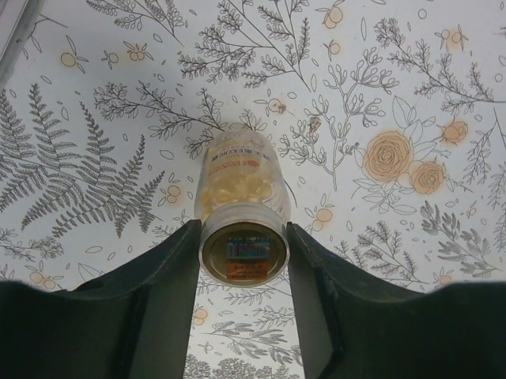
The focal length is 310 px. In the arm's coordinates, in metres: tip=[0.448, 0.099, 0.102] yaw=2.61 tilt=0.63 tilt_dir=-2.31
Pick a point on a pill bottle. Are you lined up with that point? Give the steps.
Pill bottle: pixel (241, 201)
Where the gripper would land if it went straight down: (243, 229)
Offset right in the picture ≈ -0.001 m
Offset up in the picture ≈ 0.016 m
Picture right, in the arm's axes = (cos(yaw), sin(yaw)) = (cos(2.61), sin(2.61)) = (-0.862, 0.507)
Picture up, in the arm's axes = (-sin(yaw), cos(yaw)) = (-0.507, -0.862)
Move = offset right × picture right + offset up × picture up = -0.001 × (-0.862, 0.507) + 0.016 × (-0.507, -0.862) = (-0.007, -0.014) m
Goal = tip + move = (0.448, 0.099) + (-0.007, -0.014) = (0.441, 0.085) m
Distance to move = √((-0.007)² + (-0.014)²) = 0.016 m
Lined up (within 0.02 m)? 0.016 < 0.02, so yes
